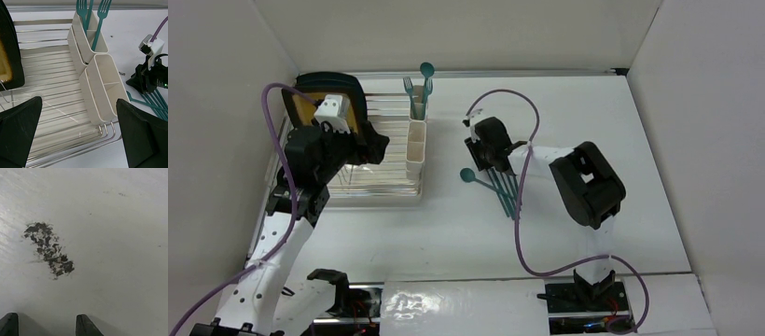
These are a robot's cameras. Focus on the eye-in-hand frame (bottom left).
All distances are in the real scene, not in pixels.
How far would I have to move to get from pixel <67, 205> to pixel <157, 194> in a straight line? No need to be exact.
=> 43 mm
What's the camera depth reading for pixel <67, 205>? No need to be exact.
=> 150 mm
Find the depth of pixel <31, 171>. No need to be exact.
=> 147 mm
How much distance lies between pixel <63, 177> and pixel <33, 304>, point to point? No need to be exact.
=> 61 mm
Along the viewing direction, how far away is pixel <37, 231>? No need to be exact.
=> 148 mm
